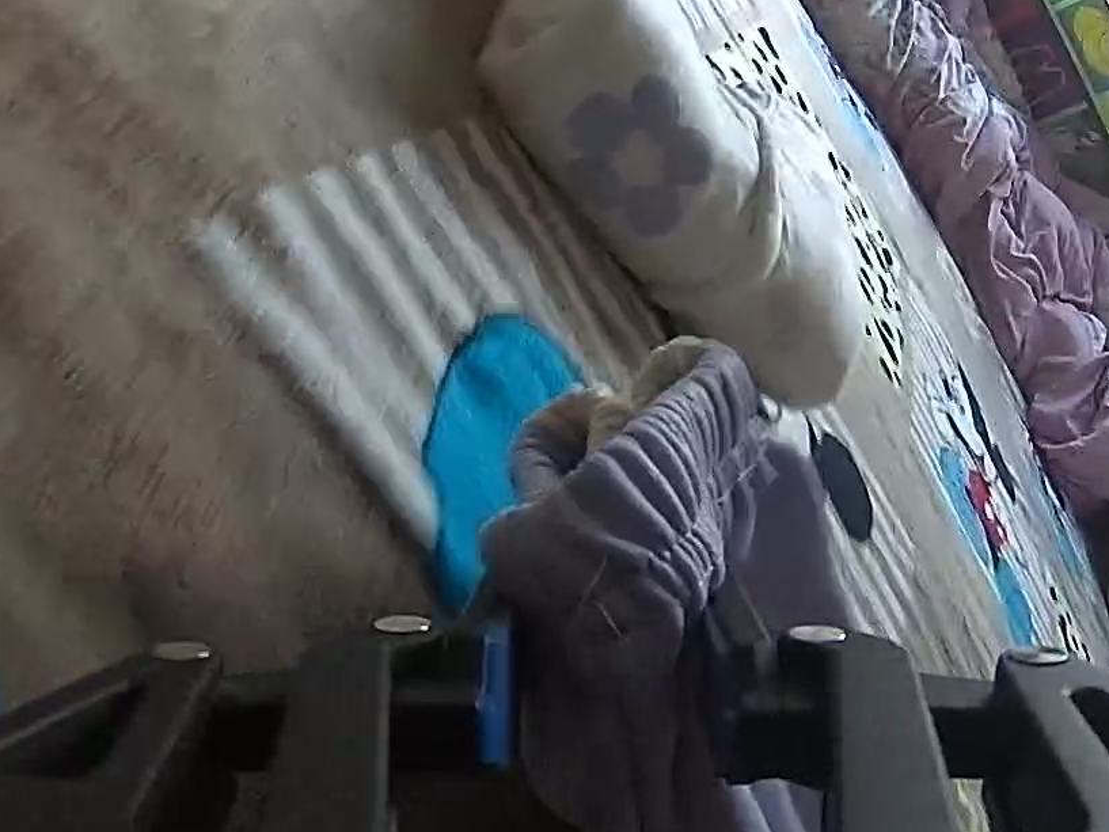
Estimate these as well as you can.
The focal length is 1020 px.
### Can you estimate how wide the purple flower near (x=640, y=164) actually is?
~1.8 inches

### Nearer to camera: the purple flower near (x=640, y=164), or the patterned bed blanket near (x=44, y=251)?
the patterned bed blanket

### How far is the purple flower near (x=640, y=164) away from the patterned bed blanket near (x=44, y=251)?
~8.5 inches

